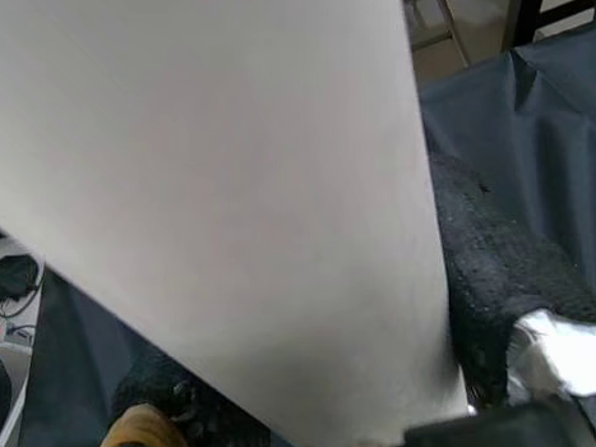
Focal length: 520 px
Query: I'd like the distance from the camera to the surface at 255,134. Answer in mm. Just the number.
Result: 50
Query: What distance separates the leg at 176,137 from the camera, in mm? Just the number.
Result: 48
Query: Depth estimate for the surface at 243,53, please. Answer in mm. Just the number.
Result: 45
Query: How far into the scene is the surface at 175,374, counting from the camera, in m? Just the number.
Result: 0.068
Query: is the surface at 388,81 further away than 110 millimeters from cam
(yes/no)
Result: No.
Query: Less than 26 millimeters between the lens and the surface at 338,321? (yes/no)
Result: No.
